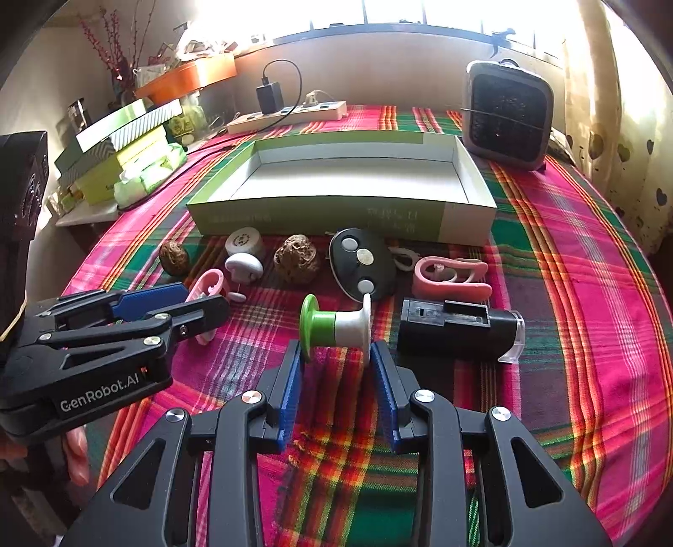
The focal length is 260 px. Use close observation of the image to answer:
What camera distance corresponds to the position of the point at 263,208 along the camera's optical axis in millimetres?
178

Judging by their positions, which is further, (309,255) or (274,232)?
(274,232)

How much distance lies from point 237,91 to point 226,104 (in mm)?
51

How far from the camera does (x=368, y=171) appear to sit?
0.817ft

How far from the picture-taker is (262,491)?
87 millimetres

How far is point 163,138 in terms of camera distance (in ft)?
1.378

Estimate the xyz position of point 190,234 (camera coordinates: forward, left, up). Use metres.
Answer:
(0.224, 0.142, 0.047)

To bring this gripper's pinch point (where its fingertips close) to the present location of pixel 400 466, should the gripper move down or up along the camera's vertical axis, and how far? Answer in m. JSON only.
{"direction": "down", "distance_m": 0.044}

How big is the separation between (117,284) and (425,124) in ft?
1.643

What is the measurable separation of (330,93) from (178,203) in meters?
0.490

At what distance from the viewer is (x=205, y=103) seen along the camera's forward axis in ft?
1.570

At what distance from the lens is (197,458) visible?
61 millimetres

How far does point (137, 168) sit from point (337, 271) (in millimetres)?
404

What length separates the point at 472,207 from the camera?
0.144 m

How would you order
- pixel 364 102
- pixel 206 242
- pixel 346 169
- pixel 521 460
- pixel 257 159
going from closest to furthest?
1. pixel 521 460
2. pixel 206 242
3. pixel 346 169
4. pixel 257 159
5. pixel 364 102

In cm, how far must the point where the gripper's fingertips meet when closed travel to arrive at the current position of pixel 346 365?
0.8

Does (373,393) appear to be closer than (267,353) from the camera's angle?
Yes

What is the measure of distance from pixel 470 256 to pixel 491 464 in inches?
5.59

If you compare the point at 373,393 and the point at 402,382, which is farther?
the point at 373,393

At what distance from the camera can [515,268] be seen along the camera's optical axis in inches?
5.94

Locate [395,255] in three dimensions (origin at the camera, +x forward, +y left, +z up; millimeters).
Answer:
(163, -39, 17)

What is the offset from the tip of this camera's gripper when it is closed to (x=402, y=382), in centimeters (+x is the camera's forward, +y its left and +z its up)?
(-4.3, -2.3, 0.0)

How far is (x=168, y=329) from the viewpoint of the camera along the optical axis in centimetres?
9.5

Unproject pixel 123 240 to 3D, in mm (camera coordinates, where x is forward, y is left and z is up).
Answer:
(253, 278, 56)

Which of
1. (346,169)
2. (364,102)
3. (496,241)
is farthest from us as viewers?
(364,102)

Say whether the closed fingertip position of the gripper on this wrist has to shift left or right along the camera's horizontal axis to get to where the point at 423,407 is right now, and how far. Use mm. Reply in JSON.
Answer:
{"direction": "right", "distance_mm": 27}

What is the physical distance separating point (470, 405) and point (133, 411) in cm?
19.8
